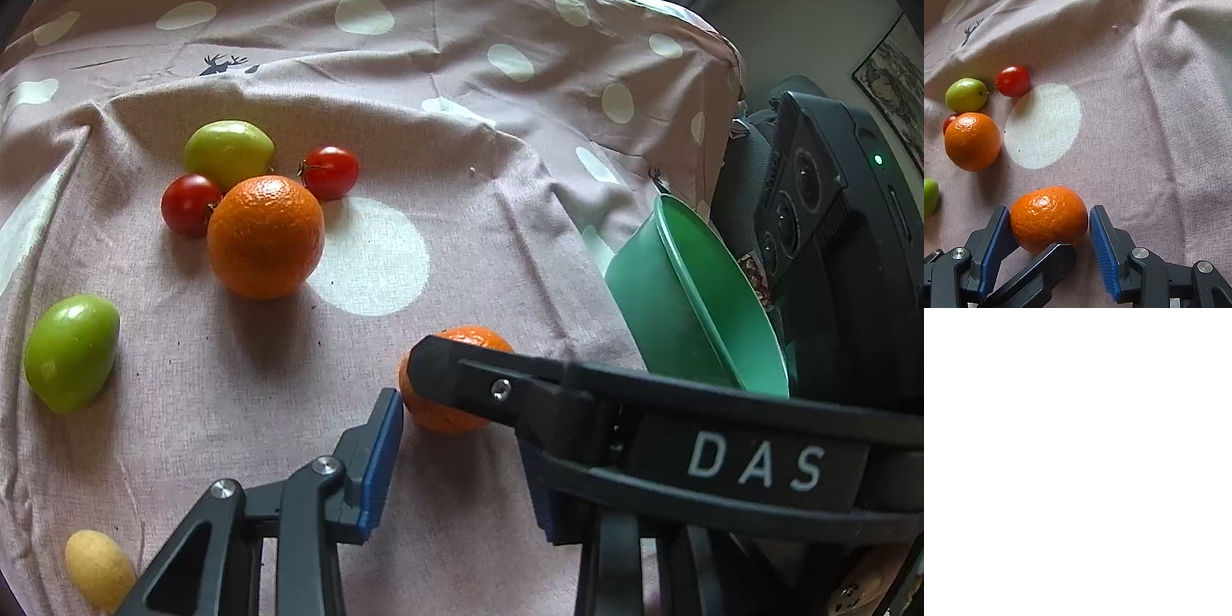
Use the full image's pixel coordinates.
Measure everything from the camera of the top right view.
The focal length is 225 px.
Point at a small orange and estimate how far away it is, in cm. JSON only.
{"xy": [1049, 217], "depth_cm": 10.2}
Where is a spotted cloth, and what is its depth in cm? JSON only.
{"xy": [1162, 122], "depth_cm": 11.0}
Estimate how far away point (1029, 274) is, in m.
0.09
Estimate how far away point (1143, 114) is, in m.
0.12
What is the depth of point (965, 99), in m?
0.19
